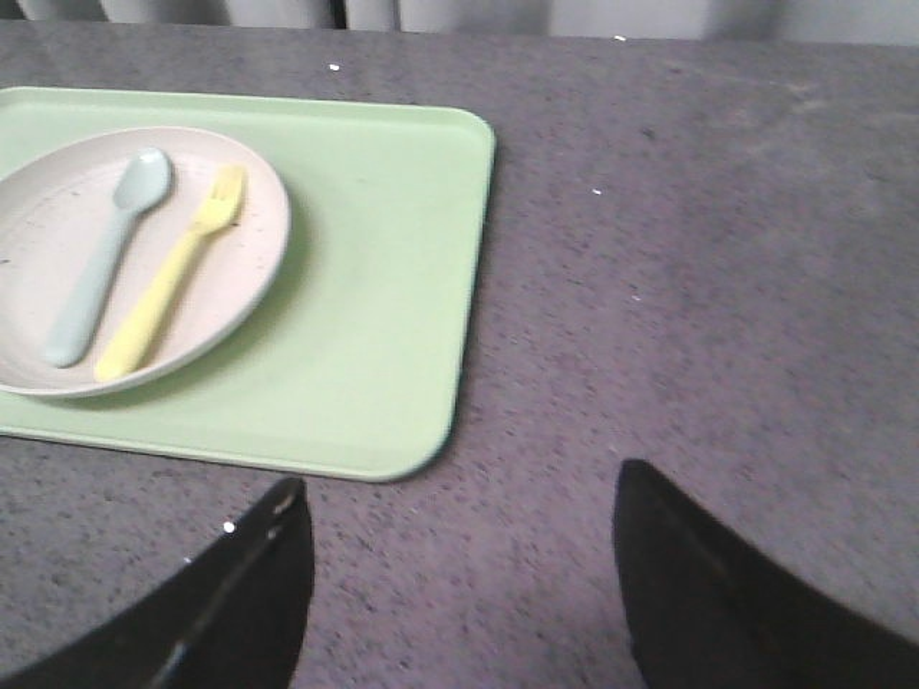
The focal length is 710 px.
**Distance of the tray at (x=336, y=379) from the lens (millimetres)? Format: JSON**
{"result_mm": 360}

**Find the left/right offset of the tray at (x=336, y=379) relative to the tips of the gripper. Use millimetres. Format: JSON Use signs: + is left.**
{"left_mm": 65}

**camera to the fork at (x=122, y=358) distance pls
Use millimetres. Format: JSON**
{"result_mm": 357}

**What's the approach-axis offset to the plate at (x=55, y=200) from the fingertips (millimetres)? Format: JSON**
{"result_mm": 354}

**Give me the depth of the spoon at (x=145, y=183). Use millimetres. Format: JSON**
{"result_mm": 450}

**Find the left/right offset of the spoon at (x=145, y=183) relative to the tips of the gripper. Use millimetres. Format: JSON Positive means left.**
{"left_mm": 201}

